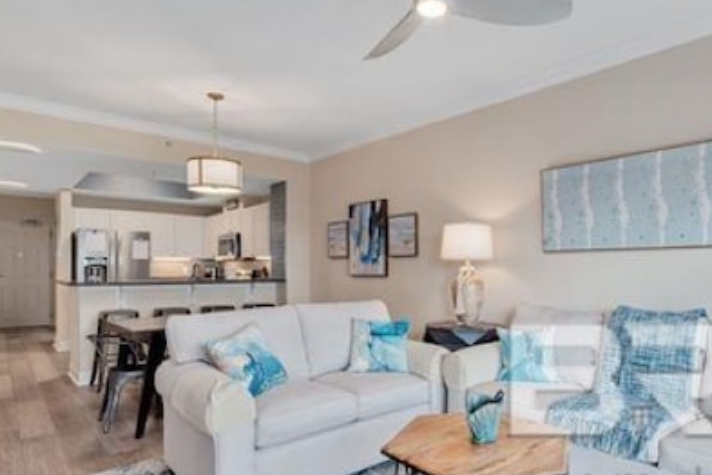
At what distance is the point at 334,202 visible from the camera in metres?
5.99

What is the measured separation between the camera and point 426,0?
6.68 ft

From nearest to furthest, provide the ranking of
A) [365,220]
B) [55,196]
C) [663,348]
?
[663,348] < [365,220] < [55,196]

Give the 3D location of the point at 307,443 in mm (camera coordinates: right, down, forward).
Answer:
(-241, 1095, 2616)

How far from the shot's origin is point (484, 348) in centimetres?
307

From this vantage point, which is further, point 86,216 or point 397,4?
point 86,216

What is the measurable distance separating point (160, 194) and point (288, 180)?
2754 millimetres

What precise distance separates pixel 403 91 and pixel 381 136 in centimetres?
114

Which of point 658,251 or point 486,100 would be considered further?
point 486,100

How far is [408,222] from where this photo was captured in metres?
4.82

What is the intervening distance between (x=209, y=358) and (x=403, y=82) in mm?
2446

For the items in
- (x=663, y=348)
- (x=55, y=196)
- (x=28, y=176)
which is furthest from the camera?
(x=55, y=196)

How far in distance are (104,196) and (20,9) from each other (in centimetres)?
532

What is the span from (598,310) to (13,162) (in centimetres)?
618

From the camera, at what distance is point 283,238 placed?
250 inches

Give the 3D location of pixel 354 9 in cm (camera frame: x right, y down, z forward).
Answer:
(2, -125, 288)

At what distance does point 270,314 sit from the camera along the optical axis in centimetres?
336

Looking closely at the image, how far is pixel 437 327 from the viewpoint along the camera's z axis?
3805 mm

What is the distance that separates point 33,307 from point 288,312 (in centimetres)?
937

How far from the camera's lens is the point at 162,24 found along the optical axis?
10.6 feet

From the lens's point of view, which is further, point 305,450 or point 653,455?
point 305,450

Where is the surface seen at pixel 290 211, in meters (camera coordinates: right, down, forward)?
(-0.74, -0.30, 6.32)

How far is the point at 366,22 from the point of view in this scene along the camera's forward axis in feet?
9.88
